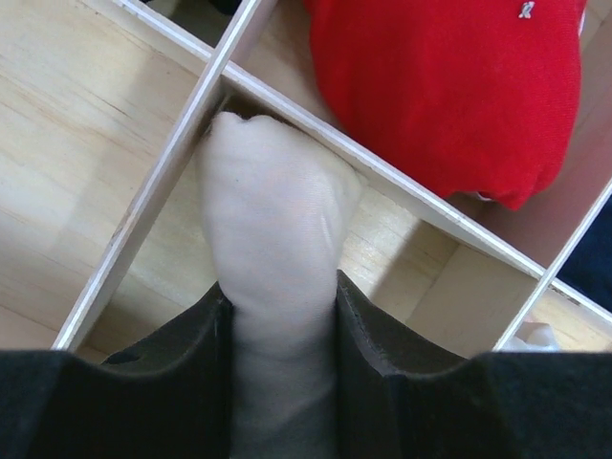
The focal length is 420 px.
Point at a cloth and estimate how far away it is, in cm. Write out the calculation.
Position in the image: (449, 76)
Endpoints: (327, 104), (578, 104)
Apparent span = 578 - 327 = 251 px
Physical span ~ 6.7 cm
Depth = focal length * physical span / apparent span = 420 * 6.7 / 251 = 11.2 cm
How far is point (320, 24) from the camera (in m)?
0.117
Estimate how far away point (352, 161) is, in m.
0.117
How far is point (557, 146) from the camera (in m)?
0.107
